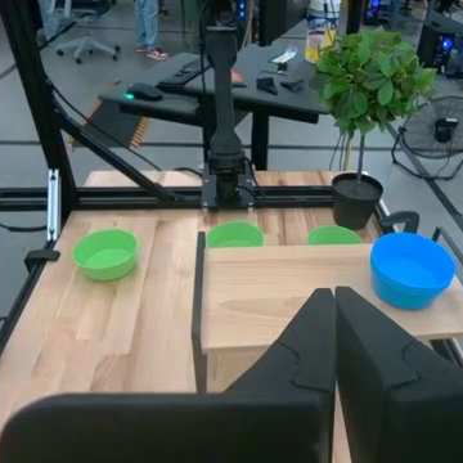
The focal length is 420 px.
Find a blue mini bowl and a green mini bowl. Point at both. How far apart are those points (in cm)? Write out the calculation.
Blue mini bowl: pixel (410, 263), depth ≈ 64.6 cm
Green mini bowl: pixel (106, 250), depth ≈ 83.3 cm
Offset across the image ≈ 55.8 cm
Depth offset = 83.3 - 64.6 = 18.7 cm
Total distance = sqrt(offset across the image^2 + depth offset^2) = sqrt(55.8^2 + 18.7^2) = 58.9 cm
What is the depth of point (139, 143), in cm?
302.4
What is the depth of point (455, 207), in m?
2.644
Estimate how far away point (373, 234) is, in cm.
97.2
